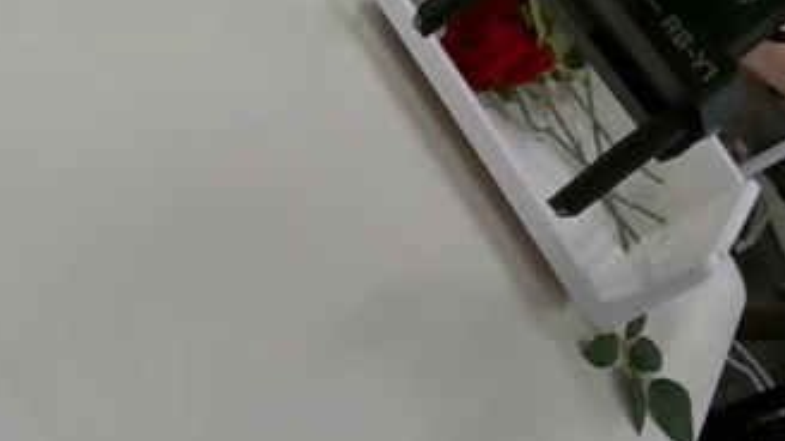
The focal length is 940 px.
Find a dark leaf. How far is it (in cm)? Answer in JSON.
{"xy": [673, 408], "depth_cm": 79.3}
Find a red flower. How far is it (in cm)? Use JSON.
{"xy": [496, 39], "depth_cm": 77.7}
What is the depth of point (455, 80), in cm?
74.2
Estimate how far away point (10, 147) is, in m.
0.462
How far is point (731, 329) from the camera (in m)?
0.996
